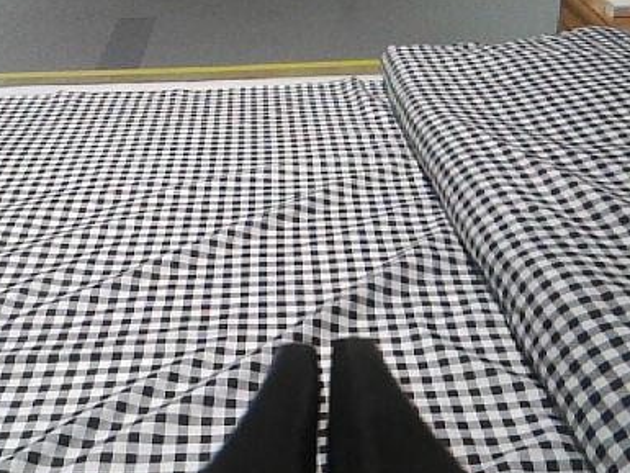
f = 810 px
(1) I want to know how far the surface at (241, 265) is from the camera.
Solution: about 97.2 centimeters
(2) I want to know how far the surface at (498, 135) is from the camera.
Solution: about 110.0 centimeters
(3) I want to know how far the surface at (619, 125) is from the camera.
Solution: about 109.0 centimeters
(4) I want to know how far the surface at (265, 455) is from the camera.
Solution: about 8.6 centimeters
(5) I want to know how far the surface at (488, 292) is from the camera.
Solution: about 90.2 centimeters
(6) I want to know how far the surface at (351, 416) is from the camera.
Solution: about 9.5 centimeters
